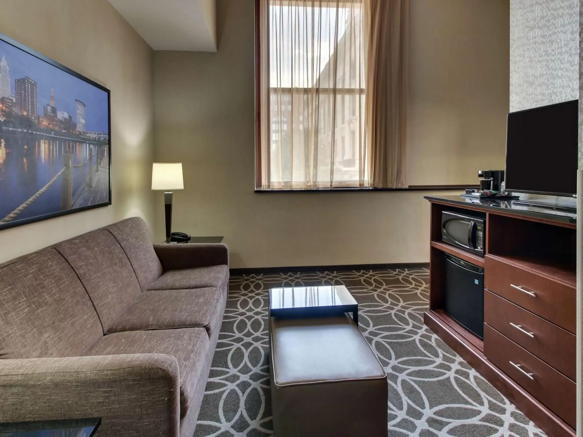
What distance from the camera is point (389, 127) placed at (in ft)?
13.6

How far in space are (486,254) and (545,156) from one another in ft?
1.99

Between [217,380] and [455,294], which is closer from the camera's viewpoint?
[217,380]

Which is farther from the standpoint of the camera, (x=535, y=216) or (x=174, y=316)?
(x=174, y=316)

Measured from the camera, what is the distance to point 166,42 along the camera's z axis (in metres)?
3.74

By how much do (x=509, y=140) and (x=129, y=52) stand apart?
312 cm

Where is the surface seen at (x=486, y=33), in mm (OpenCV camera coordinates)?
(2314, -2198, 4324)

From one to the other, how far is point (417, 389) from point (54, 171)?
7.54 feet

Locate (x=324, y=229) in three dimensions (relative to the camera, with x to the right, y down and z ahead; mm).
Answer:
(383, 129, 4303)

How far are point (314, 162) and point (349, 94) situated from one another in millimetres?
860

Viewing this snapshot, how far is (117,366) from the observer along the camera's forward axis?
1139 millimetres

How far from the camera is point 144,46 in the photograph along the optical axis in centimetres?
370

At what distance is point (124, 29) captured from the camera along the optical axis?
317cm

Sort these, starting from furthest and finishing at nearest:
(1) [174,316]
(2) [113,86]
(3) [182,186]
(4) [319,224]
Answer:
(4) [319,224] > (3) [182,186] > (2) [113,86] > (1) [174,316]

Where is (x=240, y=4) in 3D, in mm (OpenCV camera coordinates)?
(-550, -2327, 4006)

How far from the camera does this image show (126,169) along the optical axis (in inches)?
127

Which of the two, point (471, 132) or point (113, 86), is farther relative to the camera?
point (471, 132)

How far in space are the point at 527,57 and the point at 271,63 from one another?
248cm

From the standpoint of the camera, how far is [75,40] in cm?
233

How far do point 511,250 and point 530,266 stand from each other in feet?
0.82

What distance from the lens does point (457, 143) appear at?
436 centimetres

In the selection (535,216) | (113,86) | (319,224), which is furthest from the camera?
(319,224)

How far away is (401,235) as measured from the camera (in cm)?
439
